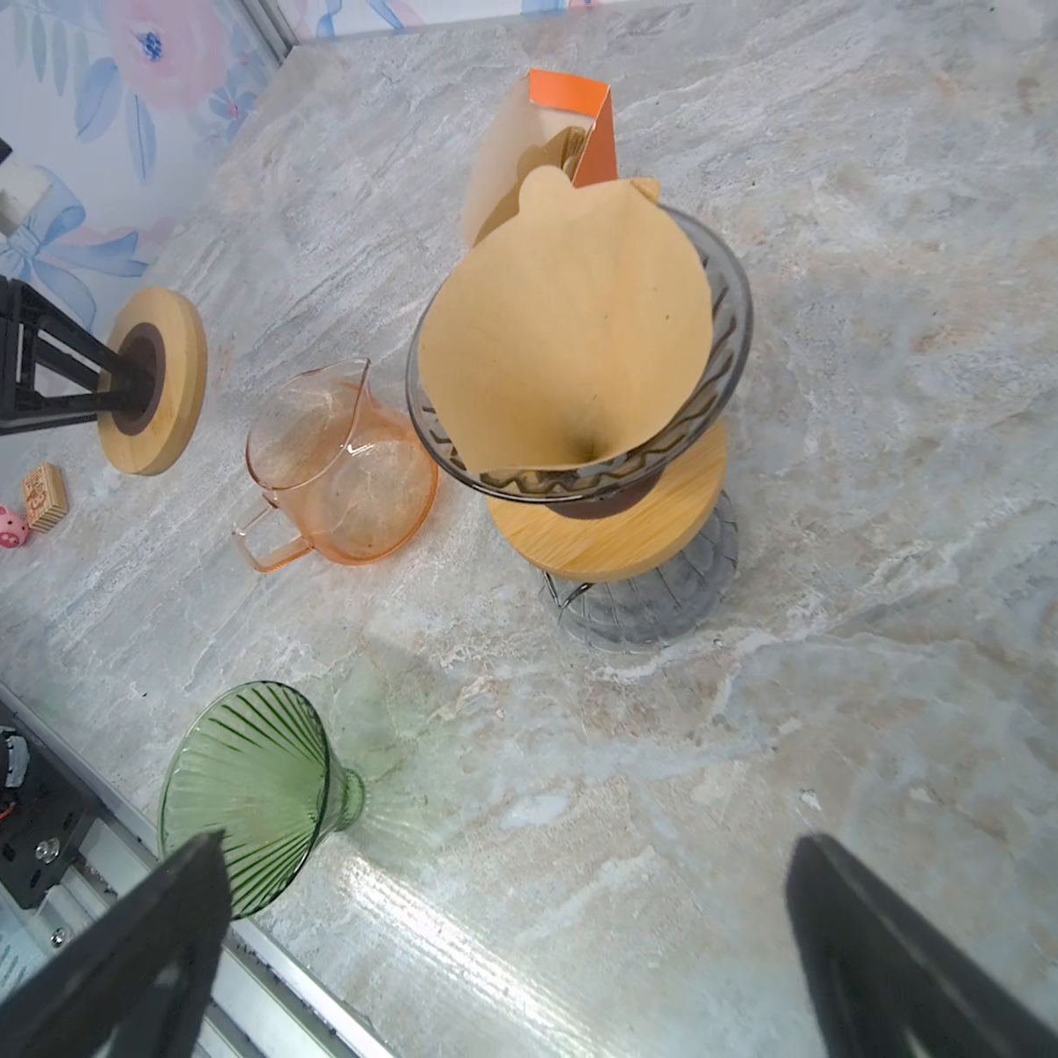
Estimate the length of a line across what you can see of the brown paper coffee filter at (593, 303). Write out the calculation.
Actual span ≈ 9.7 cm
Endpoints: (469, 465), (664, 213)
Apparent span = sqrt((664 - 469)^2 + (465 - 213)^2) = 319 px
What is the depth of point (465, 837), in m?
0.310
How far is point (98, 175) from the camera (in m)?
0.651
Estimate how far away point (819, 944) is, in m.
0.087
